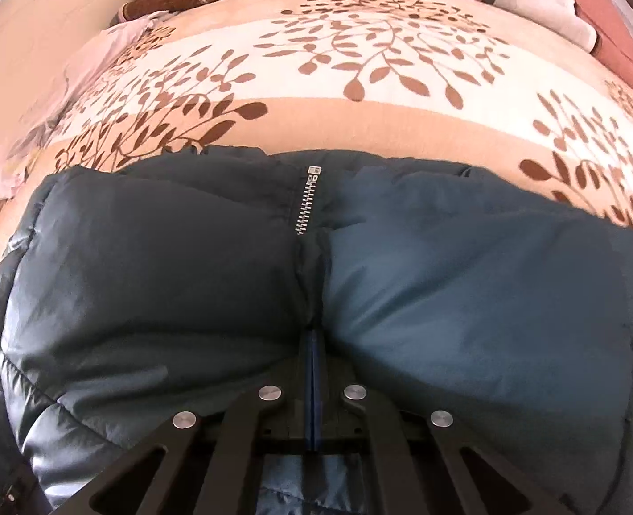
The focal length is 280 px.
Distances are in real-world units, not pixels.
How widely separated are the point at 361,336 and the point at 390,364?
1.7cm

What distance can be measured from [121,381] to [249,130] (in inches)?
7.53

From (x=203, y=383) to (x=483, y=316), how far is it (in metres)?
0.11

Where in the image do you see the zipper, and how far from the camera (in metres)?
(308, 199), 0.141 metres

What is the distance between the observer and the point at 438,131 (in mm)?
175

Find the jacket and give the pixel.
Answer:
[446, 292]

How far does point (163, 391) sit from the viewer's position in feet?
0.29

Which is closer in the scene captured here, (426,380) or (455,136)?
(426,380)

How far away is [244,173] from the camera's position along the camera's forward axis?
150 mm

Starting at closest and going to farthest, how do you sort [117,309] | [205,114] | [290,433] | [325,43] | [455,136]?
[290,433] < [117,309] < [455,136] < [205,114] < [325,43]

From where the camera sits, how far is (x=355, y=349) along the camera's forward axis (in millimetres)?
108

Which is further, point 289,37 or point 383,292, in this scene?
point 289,37

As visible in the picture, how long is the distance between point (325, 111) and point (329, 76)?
57 mm

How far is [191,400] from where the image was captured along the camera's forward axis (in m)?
0.09

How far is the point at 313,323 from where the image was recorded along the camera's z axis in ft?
0.39

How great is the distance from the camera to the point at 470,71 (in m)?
0.20

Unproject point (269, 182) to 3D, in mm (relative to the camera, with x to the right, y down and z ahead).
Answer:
(-26, -42, 148)

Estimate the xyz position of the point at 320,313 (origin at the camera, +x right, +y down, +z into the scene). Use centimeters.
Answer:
(0.2, 2.4, 11.8)

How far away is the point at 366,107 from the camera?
0.19 metres
